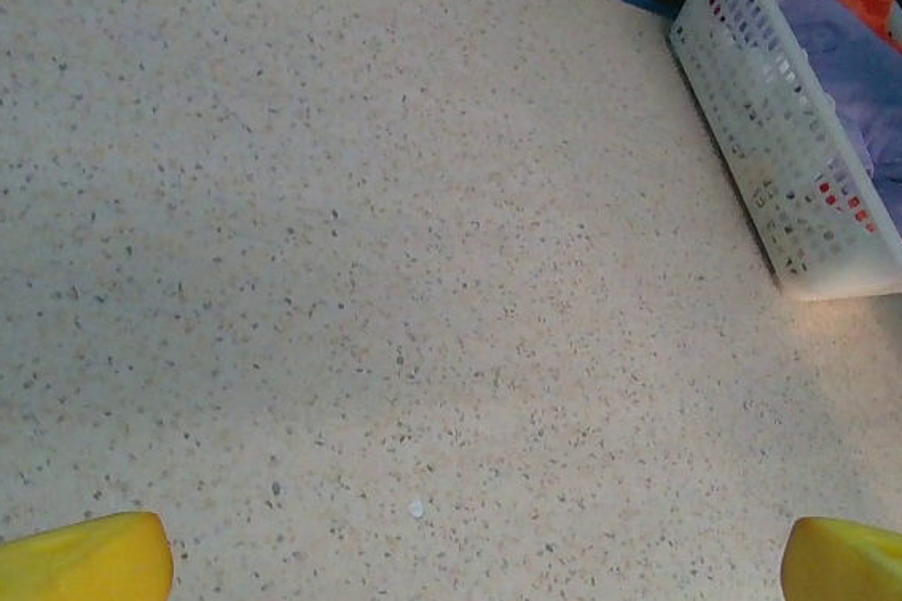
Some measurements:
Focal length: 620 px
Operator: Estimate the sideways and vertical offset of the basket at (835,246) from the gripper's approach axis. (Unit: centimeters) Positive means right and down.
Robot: 25.2, 7.7
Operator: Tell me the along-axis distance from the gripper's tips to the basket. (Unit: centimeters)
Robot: 34.6
